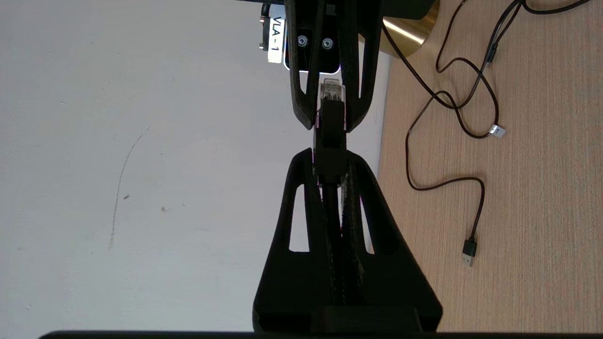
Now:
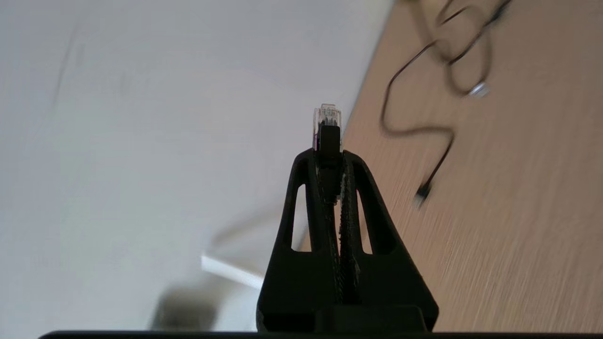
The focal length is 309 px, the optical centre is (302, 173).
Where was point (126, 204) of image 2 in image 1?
[182, 318]
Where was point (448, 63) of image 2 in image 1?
[456, 109]
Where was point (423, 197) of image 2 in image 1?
[472, 252]
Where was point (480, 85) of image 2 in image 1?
[495, 127]
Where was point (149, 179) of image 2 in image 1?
[199, 289]
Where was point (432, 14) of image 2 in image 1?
[430, 62]
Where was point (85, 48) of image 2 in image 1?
[129, 187]
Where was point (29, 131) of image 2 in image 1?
[93, 271]
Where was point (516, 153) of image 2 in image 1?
[556, 191]
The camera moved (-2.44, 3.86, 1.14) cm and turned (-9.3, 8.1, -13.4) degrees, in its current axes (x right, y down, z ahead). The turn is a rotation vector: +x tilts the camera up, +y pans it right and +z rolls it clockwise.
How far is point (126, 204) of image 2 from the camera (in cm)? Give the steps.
In image 1: (182, 318)
Lens distortion: small
With the camera's turn undone = (182, 318) rotated by (9.3, -8.1, 13.4) degrees = (111, 233)
Shift in y = 233 - 204 = 29 px
Pixels from centre = 233 - 173 = 60 px
Depth = (focal length × move down - pixels from centre × move ahead) / shift = (309 × 3.86 - 60 × 1.14) / 29 = (1192.74 - 68.4) / 29 = 1124.34 / 29 = 38.8 cm
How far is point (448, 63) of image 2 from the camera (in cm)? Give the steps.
In image 1: (456, 109)
Lens distortion: small
With the camera's turn undone = (456, 109) rotated by (9.3, -8.1, 13.4) degrees = (425, 93)
Shift in y = 93 - 63 = 30 px
Pixels from centre = 93 - 173 = -80 px
Depth = (focal length × move down - pixels from centre × move ahead) / shift = (309 × 3.86 - (-80) × 1.14) / 30 = (1192.74 - (-91.2)) / 30 = 1283.94 / 30 = 42.8 cm
